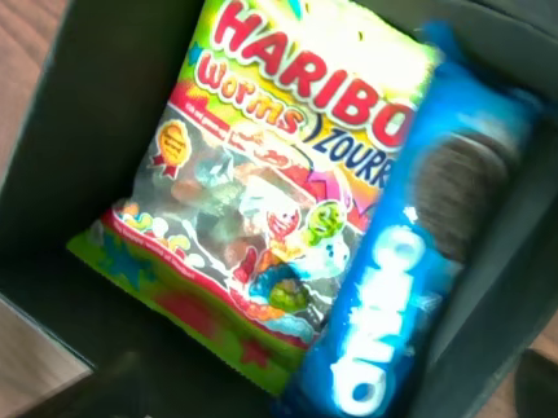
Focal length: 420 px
Sideways, where's the Haribo bag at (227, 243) compared to the fingertips? Answer: Just about 4.6 cm to the left.
From the tips of the fingers, how far forward along the approach axis is the Haribo bag? Answer: 10.8 cm or so.
